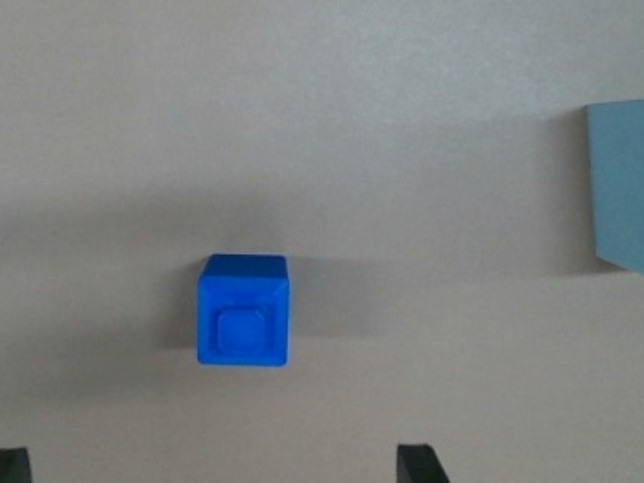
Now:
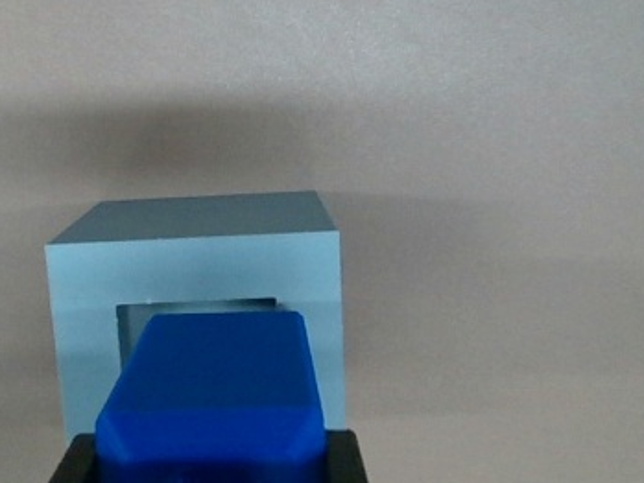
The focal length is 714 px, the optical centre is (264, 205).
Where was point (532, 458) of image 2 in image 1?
out of view
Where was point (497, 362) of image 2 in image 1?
out of view
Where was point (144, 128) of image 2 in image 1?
[620, 48]
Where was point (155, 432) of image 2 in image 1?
moved
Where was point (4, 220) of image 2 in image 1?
[519, 119]
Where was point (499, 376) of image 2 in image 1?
out of view
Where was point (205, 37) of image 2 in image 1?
out of view
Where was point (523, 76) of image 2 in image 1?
out of view
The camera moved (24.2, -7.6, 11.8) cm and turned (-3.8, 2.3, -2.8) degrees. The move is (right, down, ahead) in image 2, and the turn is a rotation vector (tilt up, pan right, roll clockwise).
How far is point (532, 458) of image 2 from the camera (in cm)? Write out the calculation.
In image 1: out of view, so can't triangulate
Depth ≈ 31.9 cm
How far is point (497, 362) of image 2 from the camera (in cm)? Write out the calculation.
In image 1: out of view, so can't triangulate
Depth ≈ 31.1 cm
